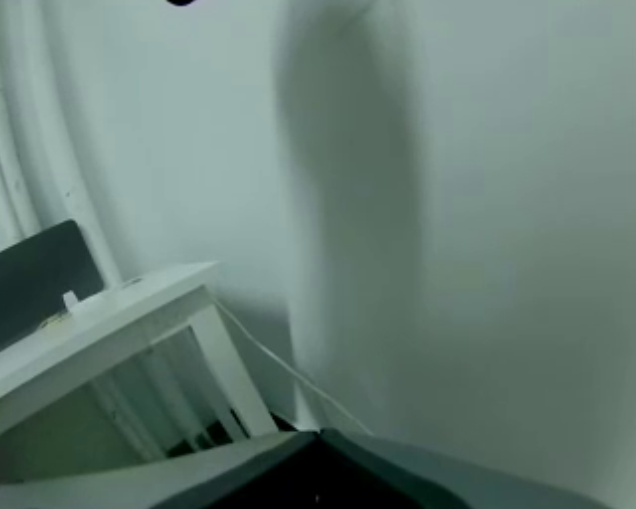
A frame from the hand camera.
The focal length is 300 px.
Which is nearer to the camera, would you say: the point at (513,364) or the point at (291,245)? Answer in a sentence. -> The point at (513,364) is closer to the camera.
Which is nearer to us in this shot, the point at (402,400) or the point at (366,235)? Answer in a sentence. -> It's the point at (366,235).
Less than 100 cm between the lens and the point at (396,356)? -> yes
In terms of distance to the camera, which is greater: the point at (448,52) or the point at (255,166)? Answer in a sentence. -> The more distant is the point at (255,166).
